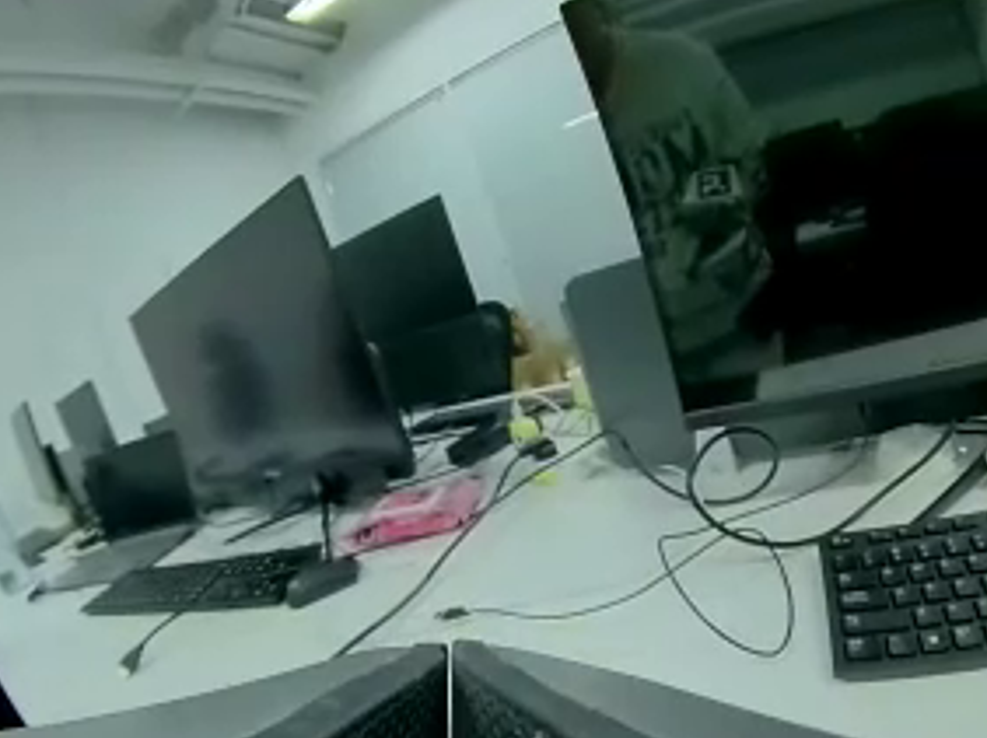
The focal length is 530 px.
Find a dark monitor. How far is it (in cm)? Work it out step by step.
Position in the image: (257, 355)
Opposite edges: (213, 245), (311, 488)
Size in pixels = sqrt((311 - 213)^2 + (488 - 245)^2) = 262 px
Real size ≈ 38.3 cm
Distance = focal length * real size / size in pixels = 530 * 38.3 / 262 = 77.5 cm
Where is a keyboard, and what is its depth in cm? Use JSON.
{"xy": [257, 578], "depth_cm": 63.8}
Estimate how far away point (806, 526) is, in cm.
38.5
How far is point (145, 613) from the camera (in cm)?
66.8
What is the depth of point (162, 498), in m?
1.114
